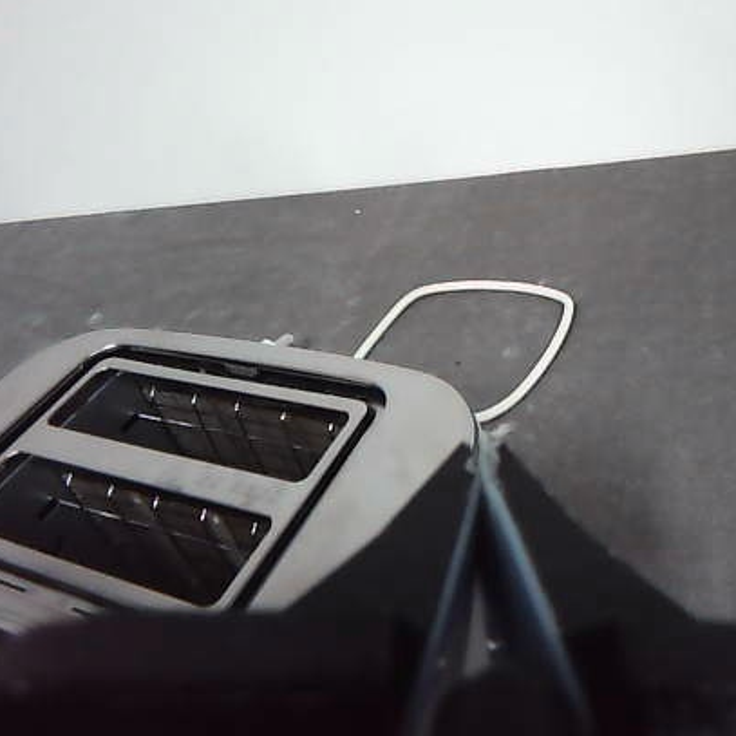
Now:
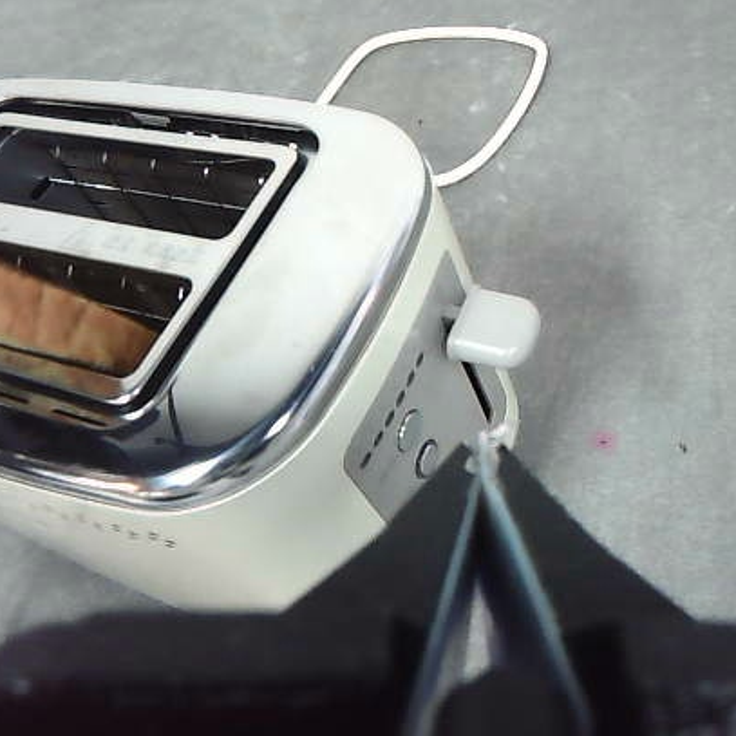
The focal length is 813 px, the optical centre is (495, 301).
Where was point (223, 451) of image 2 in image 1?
hidden
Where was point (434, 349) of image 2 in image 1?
hidden
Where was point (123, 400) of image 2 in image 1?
hidden
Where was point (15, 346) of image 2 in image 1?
[110, 571]
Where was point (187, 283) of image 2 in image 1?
[266, 520]
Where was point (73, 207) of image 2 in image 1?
[155, 440]
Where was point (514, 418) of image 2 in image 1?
hidden
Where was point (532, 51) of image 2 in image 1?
[560, 305]
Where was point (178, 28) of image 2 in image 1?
[245, 270]
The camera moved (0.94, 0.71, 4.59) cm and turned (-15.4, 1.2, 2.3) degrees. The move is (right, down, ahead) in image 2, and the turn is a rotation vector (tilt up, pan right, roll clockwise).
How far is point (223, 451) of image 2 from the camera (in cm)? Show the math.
In image 1: hidden, so can't triangulate
Depth ≈ 21.4 cm
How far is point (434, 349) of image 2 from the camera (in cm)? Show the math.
In image 1: hidden, so can't triangulate
Depth ≈ 27.6 cm
